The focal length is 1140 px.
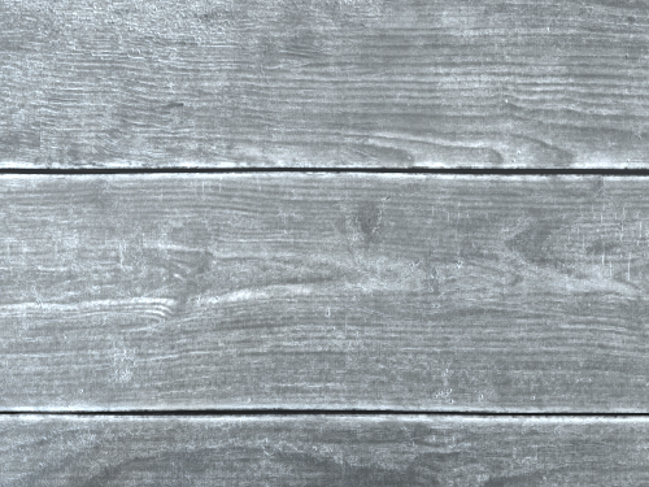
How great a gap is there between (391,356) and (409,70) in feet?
0.68

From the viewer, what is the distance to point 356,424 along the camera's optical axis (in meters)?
0.84

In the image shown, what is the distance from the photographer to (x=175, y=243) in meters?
0.85

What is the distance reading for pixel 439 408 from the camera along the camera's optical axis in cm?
84

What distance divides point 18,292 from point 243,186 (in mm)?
178

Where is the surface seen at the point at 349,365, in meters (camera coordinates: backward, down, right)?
(-0.84, 0.09, 0.02)

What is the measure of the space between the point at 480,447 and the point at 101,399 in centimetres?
27

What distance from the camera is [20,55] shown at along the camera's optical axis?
860mm

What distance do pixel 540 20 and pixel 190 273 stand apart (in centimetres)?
32

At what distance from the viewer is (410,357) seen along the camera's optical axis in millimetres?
839

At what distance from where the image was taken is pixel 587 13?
82cm

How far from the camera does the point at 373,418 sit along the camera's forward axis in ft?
2.76

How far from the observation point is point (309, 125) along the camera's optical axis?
2.76ft

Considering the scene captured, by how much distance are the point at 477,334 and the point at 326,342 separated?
11cm

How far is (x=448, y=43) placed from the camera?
831mm

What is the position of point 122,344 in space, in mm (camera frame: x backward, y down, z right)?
(-858, 71, -144)

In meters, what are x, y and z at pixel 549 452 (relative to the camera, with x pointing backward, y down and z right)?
(-0.83, 0.15, 0.16)

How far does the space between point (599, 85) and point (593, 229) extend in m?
0.11
